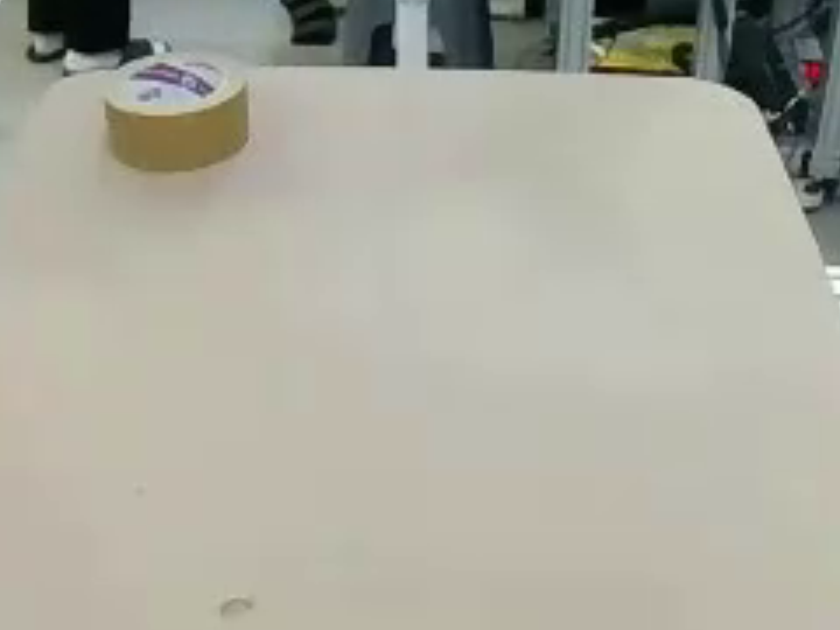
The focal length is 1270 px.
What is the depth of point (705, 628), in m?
0.580
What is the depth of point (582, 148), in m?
0.941
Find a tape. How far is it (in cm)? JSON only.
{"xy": [176, 110], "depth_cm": 91.1}
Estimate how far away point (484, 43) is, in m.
2.687
